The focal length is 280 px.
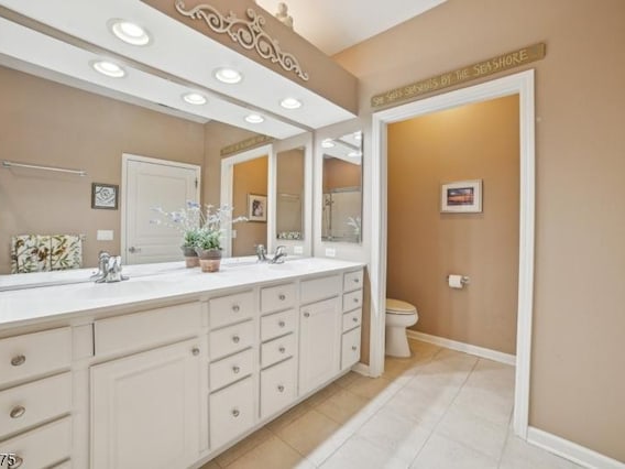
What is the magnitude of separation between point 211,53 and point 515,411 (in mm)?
2622

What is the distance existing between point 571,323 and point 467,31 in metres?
1.85

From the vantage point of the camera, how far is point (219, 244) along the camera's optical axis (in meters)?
1.84

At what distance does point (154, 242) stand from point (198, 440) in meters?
1.07

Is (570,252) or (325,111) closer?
(570,252)

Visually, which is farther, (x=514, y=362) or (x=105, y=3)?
(x=514, y=362)

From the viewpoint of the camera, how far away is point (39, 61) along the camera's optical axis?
4.24 feet

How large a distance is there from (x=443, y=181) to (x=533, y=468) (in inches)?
87.9

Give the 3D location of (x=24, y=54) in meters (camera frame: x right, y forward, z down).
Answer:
(-1.31, 1.25, -0.82)

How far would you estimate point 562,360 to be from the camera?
151cm

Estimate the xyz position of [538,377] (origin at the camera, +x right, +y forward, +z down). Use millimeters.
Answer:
(1256, 1579, 794)

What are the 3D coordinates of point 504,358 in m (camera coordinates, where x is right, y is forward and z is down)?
(1.72, 2.54, 1.11)

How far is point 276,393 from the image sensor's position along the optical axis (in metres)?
1.60

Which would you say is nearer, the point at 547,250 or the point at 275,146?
the point at 547,250

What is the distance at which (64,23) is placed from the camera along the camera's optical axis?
3.99 feet

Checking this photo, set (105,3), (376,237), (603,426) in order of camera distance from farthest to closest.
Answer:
(376,237)
(603,426)
(105,3)

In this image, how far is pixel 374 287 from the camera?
2237 millimetres

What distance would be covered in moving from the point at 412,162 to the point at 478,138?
635 mm

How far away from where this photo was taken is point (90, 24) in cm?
123

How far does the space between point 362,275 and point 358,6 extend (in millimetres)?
1979

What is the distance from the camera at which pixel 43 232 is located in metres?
1.26

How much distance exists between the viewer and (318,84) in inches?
77.5

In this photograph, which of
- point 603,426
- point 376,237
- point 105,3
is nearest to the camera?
point 105,3
